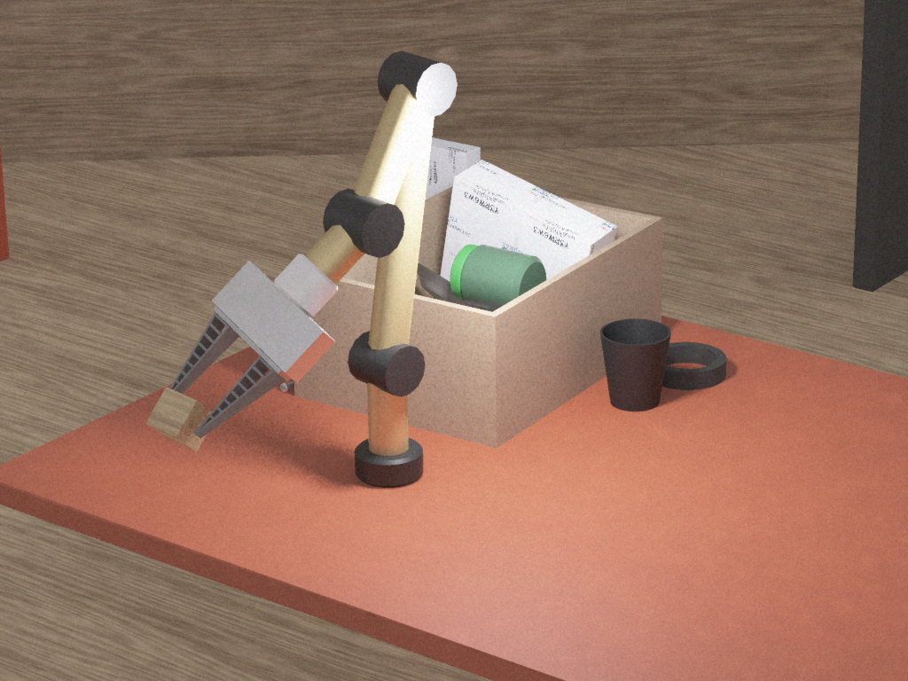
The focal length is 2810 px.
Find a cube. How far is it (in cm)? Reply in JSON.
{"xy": [178, 418], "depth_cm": 303.3}
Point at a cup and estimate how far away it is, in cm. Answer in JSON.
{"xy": [635, 362], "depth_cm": 342.4}
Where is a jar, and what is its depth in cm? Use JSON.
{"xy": [494, 275], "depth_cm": 341.7}
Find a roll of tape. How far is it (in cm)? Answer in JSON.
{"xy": [694, 375], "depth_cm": 351.2}
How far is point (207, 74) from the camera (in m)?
6.34
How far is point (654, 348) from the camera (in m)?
3.42
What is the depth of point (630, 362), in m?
3.42
